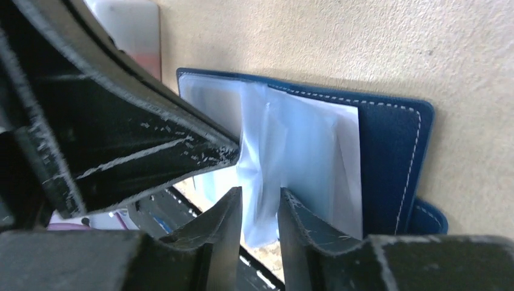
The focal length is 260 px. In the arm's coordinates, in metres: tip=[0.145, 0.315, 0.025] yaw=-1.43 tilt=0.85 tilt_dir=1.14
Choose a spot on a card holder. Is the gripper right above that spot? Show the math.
Card holder: at (395, 118)
Where the gripper would land: (260, 194)
Error right in the image ≈ 0.060 m
Error up in the image ≈ 0.054 m
Image right, in the arm's axes = (cos(yaw), sin(yaw)) = (cos(-1.43), sin(-1.43)) = (0.140, -0.990)
Image up, in the arm's axes = (-sin(yaw), cos(yaw)) = (0.990, 0.140)
Move = error right · image right + error up · image up = 0.060 · (0.140, -0.990) + 0.054 · (0.990, 0.140) = (0.062, -0.052) m
Target = tip + move = (0.145, 0.315) + (0.062, -0.052) = (0.207, 0.263) m
Length of the move = √(0.062² + (-0.052)²) = 0.081 m
Lined up (within 0.02 m)? 0.081 ≥ 0.02, so no
